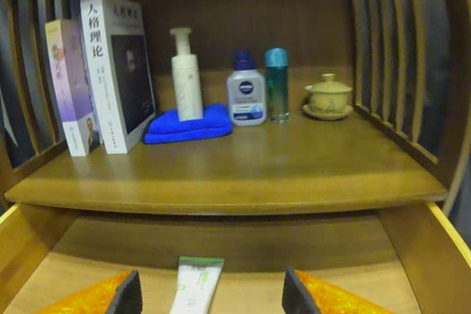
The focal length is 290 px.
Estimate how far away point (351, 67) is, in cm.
50.8
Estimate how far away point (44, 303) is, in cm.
27.4
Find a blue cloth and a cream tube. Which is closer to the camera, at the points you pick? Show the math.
Blue cloth: pixel (171, 130), depth: about 43.8 cm
Cream tube: pixel (199, 270), depth: about 31.6 cm
Depths: 31.6 < 43.8
Closer to the camera: cream tube
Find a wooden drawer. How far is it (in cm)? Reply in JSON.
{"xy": [386, 252], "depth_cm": 31.5}
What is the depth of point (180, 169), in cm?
34.6
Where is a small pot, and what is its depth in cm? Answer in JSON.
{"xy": [327, 92], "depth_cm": 44.4}
